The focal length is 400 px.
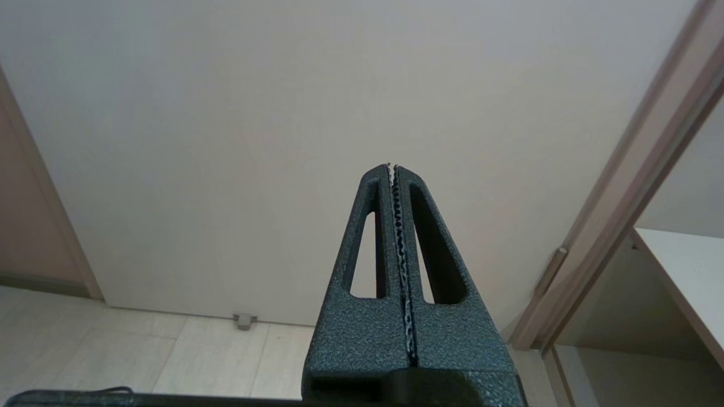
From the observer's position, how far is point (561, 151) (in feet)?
1.889

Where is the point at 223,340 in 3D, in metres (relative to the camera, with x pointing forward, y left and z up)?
(0.848, 0.305, -0.304)

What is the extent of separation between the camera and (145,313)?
87.8cm

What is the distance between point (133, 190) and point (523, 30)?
25.80 inches

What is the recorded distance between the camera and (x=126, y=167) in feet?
2.096

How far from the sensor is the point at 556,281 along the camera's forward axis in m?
0.733

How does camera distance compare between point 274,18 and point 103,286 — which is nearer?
point 274,18

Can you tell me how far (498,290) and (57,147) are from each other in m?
0.831

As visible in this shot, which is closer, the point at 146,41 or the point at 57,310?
the point at 146,41

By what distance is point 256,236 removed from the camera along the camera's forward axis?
718mm

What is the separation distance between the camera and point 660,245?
0.597m

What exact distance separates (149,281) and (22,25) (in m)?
0.519

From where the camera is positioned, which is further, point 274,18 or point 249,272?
point 249,272

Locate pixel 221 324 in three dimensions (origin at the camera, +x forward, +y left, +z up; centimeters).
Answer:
(87.6, 31.9, -27.7)

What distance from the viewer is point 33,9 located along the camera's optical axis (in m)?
0.490

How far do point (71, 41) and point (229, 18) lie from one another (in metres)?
0.231

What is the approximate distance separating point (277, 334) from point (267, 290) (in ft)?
0.410

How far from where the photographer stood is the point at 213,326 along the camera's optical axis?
0.871m

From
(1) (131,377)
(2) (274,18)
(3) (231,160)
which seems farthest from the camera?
(1) (131,377)

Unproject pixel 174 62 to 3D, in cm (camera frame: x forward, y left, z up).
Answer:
(52.5, 25.9, 19.4)

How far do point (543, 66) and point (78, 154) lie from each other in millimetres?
722

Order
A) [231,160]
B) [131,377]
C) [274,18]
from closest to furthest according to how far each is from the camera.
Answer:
1. [274,18]
2. [231,160]
3. [131,377]

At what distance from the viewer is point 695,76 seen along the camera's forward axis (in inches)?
19.00
